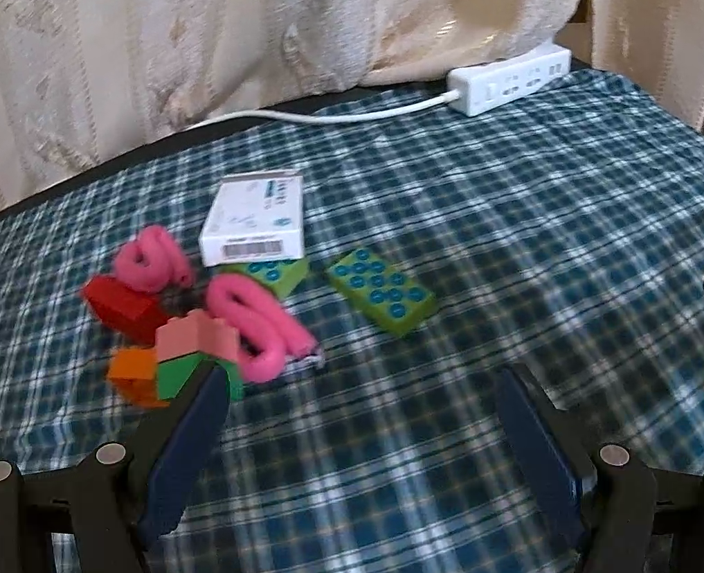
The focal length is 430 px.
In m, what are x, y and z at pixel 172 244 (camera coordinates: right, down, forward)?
(-0.128, -0.028, 0.283)

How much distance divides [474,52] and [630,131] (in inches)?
7.16

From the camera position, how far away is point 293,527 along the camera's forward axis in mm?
168

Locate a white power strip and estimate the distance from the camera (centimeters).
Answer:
(511, 81), 38.8 centimeters

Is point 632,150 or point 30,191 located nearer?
point 632,150

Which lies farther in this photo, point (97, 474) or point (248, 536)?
point (248, 536)

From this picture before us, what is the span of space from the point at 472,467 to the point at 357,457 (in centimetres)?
5.3

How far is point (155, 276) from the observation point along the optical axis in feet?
0.777

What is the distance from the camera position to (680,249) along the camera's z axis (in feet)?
0.778

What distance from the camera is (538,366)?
0.675ft

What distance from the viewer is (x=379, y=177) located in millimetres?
336

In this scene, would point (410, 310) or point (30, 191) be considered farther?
point (30, 191)

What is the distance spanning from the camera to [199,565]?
157 millimetres

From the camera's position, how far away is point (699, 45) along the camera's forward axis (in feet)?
1.174

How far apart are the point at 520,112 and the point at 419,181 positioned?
166 mm

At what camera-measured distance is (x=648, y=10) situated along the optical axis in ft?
1.278

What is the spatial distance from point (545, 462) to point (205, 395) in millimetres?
79

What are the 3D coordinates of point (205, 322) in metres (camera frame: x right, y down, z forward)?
(-0.072, 0.018, 0.201)

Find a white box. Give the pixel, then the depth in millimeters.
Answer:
[259,219], 259 millimeters
